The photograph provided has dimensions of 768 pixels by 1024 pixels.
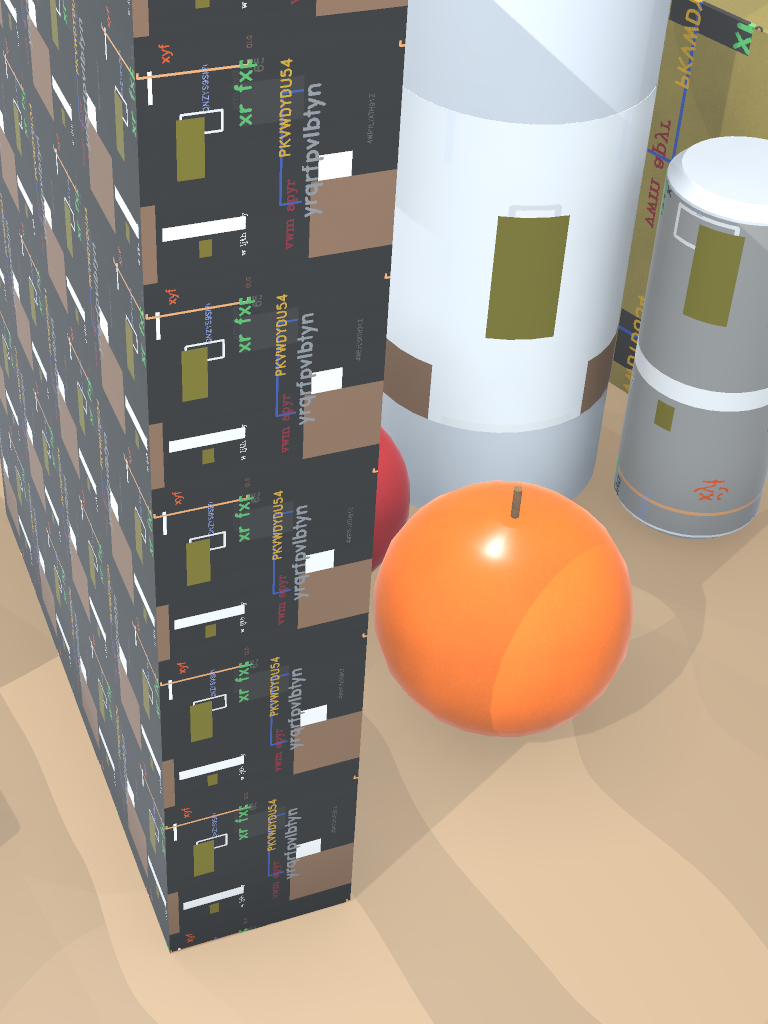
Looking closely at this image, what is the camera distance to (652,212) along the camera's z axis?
0.64 metres

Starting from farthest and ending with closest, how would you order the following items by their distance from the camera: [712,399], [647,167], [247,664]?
[647,167], [712,399], [247,664]

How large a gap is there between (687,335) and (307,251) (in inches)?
9.72

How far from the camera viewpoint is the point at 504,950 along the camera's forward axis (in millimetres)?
481

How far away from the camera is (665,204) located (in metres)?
0.56

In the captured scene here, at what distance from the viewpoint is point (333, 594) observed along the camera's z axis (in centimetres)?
41.3

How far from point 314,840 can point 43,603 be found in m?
0.15

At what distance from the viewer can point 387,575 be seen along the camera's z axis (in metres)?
0.52

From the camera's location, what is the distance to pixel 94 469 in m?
0.43

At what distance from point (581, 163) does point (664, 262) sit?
49 mm

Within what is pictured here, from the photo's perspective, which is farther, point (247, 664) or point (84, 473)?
point (84, 473)

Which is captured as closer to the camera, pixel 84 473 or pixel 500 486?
pixel 84 473

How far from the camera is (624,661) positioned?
572mm

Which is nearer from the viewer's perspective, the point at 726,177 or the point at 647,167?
the point at 726,177

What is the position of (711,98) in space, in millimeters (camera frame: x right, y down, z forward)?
(111, -141, 597)

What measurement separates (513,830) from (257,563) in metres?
0.16

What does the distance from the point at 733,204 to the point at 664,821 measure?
0.19 metres

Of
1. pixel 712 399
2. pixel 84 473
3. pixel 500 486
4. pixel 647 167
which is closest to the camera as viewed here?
pixel 84 473

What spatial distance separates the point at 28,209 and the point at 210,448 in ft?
0.36

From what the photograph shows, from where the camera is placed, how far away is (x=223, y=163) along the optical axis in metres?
0.33

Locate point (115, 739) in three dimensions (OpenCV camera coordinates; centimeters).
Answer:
(-7.4, 6.3, 48.6)

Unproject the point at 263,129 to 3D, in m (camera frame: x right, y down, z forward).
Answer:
(-0.023, -0.072, 0.329)

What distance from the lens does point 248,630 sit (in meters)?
0.41
